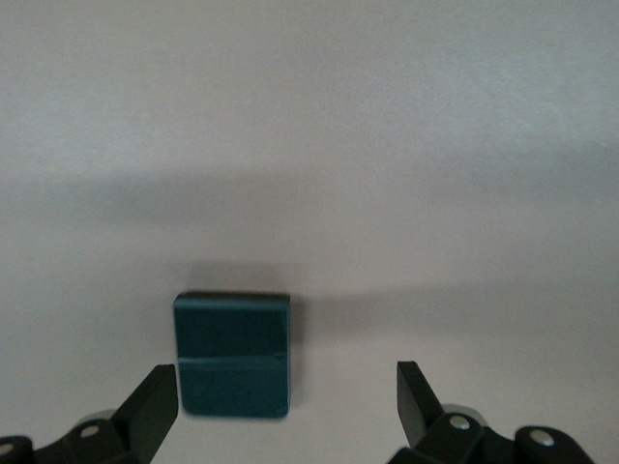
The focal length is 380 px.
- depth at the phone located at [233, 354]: 22.7 cm
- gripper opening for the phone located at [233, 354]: 6.9 cm
